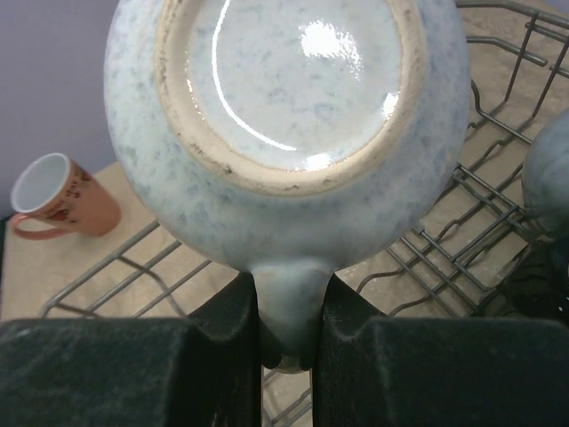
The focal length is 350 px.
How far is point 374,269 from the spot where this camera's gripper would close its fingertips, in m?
0.165

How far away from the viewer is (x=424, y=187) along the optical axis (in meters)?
0.077

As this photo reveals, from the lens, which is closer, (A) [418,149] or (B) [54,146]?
(A) [418,149]

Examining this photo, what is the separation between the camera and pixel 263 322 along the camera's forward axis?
8.7 centimetres

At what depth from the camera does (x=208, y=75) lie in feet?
0.220

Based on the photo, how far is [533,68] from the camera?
335mm

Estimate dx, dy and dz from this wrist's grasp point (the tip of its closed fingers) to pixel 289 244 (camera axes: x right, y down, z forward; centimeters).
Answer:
(0.1, -1.0, -7.4)

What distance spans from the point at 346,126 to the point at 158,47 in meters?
0.038

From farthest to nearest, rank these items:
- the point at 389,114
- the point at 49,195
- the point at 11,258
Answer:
the point at 11,258 → the point at 49,195 → the point at 389,114

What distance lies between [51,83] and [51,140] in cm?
8.4

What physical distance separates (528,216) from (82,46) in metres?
0.460

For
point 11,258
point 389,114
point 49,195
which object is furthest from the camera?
point 11,258

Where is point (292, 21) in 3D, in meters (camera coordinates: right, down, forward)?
(0.000, -0.038, 0.067)

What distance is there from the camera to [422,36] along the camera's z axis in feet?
0.214

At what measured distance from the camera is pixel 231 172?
0.215 feet

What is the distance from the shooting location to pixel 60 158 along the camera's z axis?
1.163 feet

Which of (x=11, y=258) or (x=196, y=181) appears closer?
(x=196, y=181)

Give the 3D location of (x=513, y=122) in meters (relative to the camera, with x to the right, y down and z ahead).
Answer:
(0.205, -0.088, 0.318)

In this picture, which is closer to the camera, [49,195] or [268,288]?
[268,288]

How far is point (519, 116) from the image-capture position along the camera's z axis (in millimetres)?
318

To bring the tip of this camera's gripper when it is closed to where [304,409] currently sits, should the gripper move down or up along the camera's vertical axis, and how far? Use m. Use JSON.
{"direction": "down", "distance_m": 0.128}

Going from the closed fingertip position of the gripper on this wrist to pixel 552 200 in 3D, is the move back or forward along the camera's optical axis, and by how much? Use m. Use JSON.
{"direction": "forward", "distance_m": 0.065}

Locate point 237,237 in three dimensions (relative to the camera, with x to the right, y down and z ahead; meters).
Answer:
(-0.011, 0.004, 0.075)

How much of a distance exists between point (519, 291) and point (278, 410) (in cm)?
19.1

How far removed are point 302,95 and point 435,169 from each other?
0.109 ft

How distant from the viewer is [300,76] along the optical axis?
0.220ft

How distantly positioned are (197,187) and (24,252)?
1.596ft
